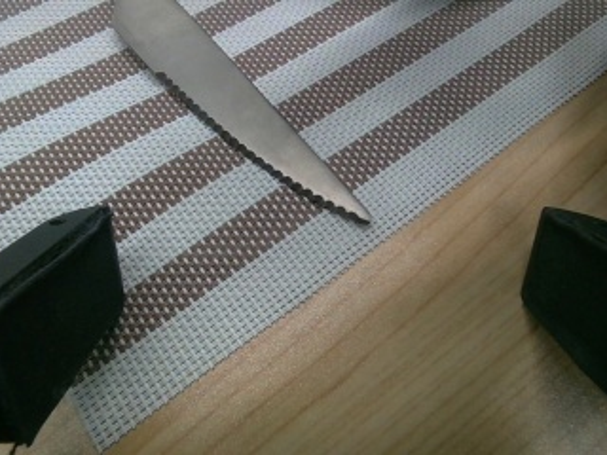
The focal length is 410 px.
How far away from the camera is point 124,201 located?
0.338ft

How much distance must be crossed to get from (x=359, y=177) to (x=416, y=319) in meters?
0.038

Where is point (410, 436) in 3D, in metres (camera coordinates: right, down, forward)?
(0.022, 0.043, 0.085)

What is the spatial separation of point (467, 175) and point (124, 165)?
9.0 centimetres

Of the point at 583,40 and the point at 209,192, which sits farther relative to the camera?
the point at 583,40

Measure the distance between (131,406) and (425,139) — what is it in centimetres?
9.7

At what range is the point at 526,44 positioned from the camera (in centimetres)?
12.8

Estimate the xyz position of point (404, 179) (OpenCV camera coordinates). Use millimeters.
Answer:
(26, -13, 108)

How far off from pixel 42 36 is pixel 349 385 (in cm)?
13.4

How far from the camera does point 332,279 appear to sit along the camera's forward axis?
9.7 centimetres

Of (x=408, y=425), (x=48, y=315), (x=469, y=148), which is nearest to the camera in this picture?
(x=48, y=315)

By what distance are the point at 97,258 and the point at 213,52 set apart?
75mm

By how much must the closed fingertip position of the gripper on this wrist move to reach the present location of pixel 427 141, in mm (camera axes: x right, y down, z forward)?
(26, -26, 1)

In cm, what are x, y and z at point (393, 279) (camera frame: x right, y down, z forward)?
(2.1, 1.2, 9.7)

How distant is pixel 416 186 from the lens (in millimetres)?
107

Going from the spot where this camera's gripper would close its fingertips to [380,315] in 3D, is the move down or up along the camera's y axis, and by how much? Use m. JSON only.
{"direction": "down", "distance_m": 0.018}

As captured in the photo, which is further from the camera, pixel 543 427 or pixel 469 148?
pixel 469 148

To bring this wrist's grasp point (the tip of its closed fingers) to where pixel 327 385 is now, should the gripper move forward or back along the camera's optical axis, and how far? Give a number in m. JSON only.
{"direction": "back", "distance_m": 0.024}

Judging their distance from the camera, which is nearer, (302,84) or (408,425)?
(408,425)

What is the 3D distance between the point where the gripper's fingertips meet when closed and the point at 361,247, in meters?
0.013

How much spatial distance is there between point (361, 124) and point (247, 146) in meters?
0.032

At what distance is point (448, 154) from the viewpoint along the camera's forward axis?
0.365 ft

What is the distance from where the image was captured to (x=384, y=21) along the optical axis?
0.427 ft

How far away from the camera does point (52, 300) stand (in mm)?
61

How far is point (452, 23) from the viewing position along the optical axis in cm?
13.1

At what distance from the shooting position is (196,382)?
0.287ft

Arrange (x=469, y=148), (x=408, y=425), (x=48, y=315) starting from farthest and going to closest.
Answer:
(x=469, y=148)
(x=408, y=425)
(x=48, y=315)
